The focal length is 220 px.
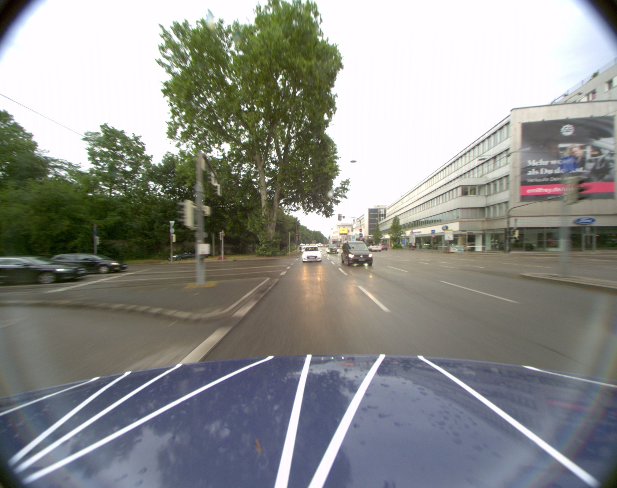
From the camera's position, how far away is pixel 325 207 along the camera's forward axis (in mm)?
32239

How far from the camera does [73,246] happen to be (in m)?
23.7

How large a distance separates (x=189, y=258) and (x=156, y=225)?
6.00 m

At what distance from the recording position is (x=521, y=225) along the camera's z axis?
91.8 ft

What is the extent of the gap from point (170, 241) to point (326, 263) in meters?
22.8

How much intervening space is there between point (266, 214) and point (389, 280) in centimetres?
2040

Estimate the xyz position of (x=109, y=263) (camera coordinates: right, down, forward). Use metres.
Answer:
(-13.71, 1.19, 14.84)

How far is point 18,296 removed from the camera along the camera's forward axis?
8873 mm

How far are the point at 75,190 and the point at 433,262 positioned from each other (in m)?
39.3

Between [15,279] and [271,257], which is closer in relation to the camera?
[15,279]

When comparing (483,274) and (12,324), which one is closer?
(12,324)

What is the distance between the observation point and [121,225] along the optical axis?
101 ft

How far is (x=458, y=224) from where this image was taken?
1370 inches

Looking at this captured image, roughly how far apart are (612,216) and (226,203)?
50263 mm

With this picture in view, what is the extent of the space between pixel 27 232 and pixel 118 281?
789 inches

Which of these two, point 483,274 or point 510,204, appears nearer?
point 483,274

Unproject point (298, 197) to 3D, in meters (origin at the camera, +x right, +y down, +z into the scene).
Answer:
(-1.41, -6.07, 26.83)

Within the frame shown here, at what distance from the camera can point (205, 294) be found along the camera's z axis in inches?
291

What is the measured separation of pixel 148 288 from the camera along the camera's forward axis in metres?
9.86

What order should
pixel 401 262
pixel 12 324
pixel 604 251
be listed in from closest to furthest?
pixel 12 324, pixel 401 262, pixel 604 251

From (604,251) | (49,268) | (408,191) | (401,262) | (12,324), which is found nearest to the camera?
(12,324)

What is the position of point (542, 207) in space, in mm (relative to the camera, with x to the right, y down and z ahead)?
(29857, -4984, 27758)

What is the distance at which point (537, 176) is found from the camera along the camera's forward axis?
27.6 m
